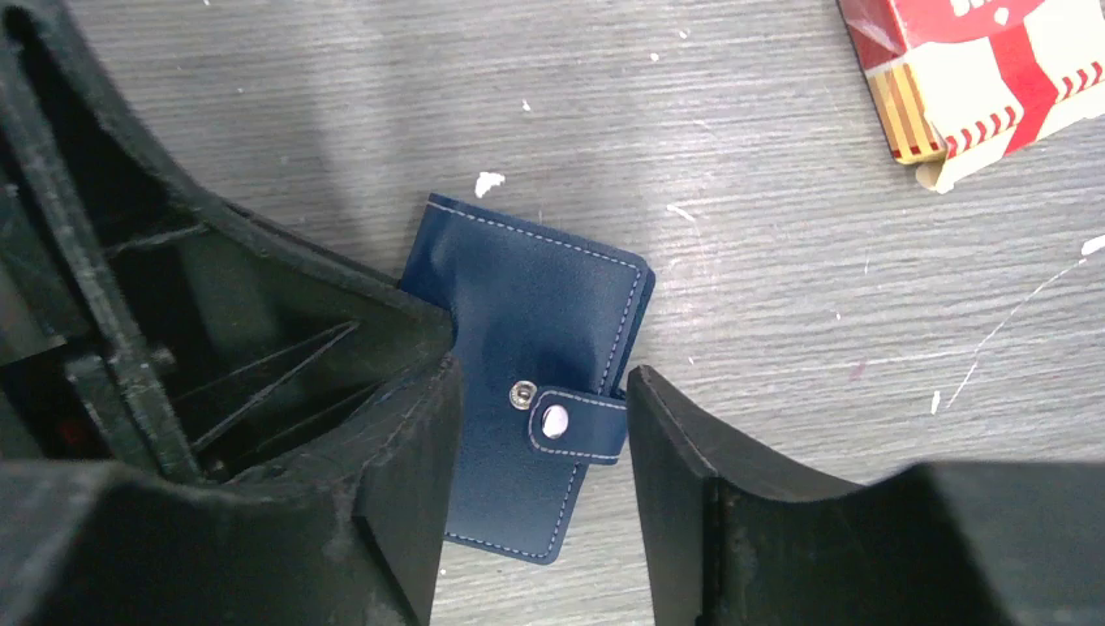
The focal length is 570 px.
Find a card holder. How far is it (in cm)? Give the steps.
Location: (542, 292)
Edge pixels: (464, 544), (548, 228)
Size in pixels = √((548 - 464)² + (544 - 228)²) = 327 px
Physical size ≈ 10.7 cm
Depth = focal length × physical size / size in pixels = 570 × 10.7 / 327 = 18.7 cm
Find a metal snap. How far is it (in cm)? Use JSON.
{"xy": [523, 390], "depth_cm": 17.5}
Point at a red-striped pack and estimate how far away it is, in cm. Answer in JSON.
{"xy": [984, 68], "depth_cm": 17.1}
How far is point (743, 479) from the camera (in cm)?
7.5
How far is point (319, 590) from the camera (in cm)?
6.3
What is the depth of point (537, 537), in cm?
18.7
